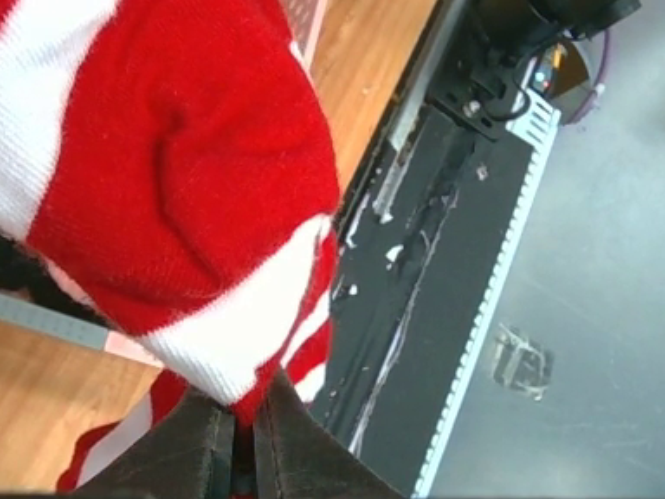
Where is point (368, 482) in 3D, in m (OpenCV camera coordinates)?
(0.004, 0.026, 0.083)

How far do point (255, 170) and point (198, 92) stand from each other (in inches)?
0.53

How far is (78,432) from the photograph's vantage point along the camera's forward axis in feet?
1.353

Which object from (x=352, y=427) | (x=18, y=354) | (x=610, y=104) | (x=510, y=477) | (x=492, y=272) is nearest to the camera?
(x=18, y=354)

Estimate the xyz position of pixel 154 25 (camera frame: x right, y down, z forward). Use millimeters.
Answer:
(-23, -29, 95)

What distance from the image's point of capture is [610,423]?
1.970 ft

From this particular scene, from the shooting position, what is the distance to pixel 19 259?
38.8cm

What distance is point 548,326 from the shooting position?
0.592 metres

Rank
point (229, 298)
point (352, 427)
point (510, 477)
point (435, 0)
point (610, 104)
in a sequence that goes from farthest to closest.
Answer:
point (610, 104), point (435, 0), point (510, 477), point (352, 427), point (229, 298)

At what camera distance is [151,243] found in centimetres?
9.6

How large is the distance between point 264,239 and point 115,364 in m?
0.353

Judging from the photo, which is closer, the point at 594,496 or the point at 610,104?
the point at 594,496

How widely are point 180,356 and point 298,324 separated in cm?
2.4

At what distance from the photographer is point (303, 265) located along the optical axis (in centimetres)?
11.5

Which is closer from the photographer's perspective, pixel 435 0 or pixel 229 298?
pixel 229 298

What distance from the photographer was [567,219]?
2.067ft

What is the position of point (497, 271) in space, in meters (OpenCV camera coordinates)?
(0.123, 0.017, 0.583)

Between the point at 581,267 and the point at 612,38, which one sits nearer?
the point at 581,267

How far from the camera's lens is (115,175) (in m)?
0.092

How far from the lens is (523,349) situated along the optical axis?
22.69 inches

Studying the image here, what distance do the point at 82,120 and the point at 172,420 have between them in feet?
0.136

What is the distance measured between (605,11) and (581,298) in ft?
0.719

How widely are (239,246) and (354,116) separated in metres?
0.464
